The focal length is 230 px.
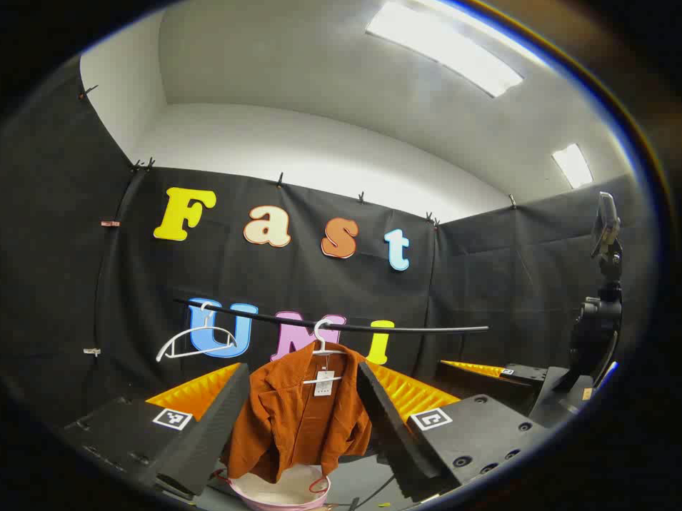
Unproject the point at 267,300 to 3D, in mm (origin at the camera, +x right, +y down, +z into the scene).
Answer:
(-334, 238, 990)

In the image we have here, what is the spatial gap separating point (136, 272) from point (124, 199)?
48.9 centimetres

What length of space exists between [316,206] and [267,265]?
44.9cm

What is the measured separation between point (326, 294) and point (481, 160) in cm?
251.7

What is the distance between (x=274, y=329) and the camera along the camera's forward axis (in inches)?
38.25

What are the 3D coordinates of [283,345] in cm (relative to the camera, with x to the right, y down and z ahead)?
(-25.8, 48.3, 96.7)

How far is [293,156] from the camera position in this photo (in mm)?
1656

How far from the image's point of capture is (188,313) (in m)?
0.824

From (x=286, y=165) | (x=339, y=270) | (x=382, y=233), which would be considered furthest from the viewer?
(x=286, y=165)

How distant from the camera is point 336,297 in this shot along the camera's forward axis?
111.7 cm

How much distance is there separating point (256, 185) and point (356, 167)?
1.036 metres

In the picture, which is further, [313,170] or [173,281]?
[313,170]

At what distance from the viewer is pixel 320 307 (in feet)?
3.528

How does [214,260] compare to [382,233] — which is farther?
[382,233]

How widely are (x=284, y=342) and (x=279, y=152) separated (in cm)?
157.7

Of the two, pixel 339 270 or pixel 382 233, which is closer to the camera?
pixel 339 270

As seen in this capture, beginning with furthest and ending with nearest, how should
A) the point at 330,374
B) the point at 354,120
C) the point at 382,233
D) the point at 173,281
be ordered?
the point at 354,120
the point at 382,233
the point at 173,281
the point at 330,374

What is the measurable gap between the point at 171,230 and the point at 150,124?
5.589 feet

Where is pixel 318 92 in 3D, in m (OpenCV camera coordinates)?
(-0.119, -1.715, 1.599)

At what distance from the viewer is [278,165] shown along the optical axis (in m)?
1.584

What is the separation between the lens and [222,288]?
916mm

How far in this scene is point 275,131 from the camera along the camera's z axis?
5.477 feet

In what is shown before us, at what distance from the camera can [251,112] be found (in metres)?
1.648
